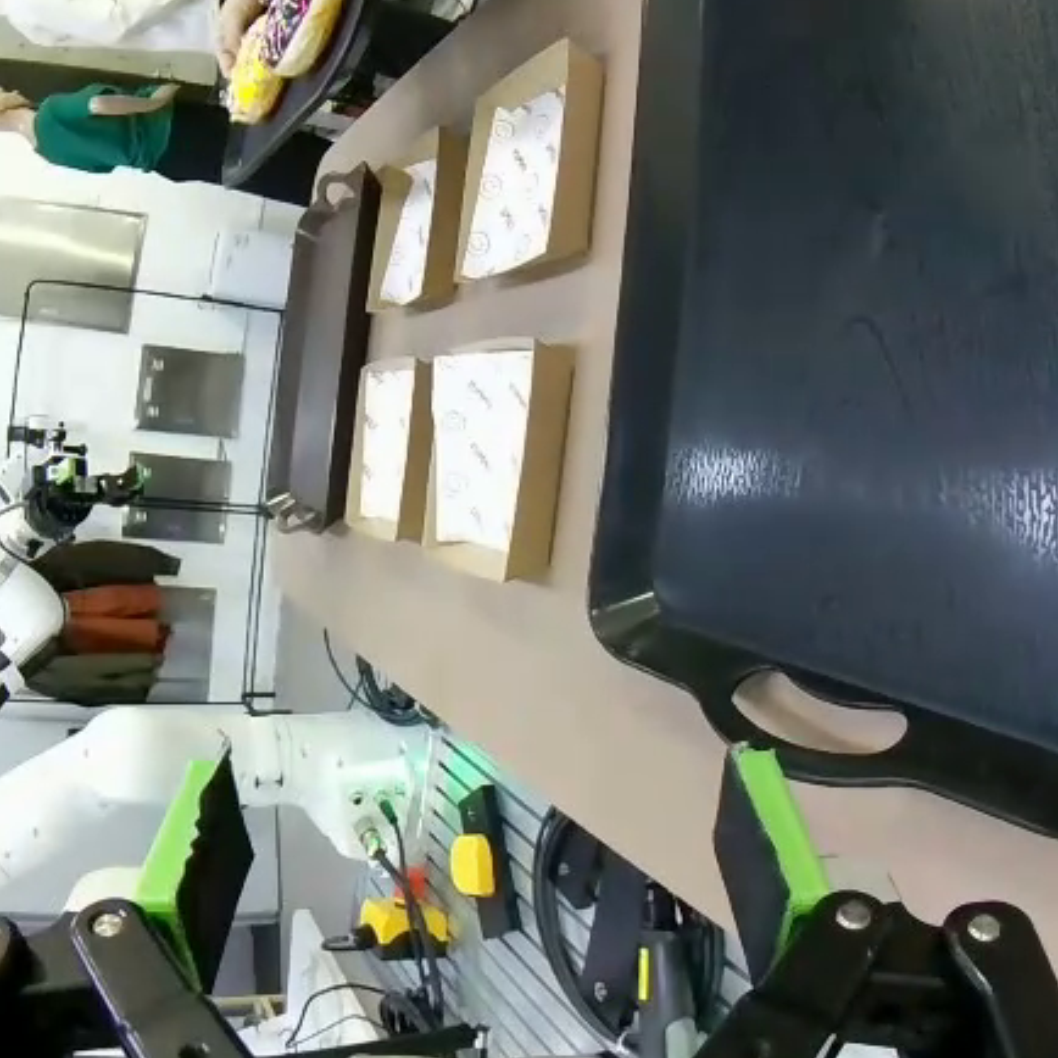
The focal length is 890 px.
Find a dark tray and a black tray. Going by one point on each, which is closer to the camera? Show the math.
Dark tray: at (325, 330), depth ≈ 94.3 cm
Black tray: at (910, 396), depth ≈ 29.0 cm
Depths: 29.0 < 94.3
Answer: black tray
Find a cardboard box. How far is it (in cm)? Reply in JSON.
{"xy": [564, 69], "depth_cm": 49.2}
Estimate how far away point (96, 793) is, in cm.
87.9
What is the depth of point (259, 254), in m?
3.90
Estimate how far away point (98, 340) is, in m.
3.72
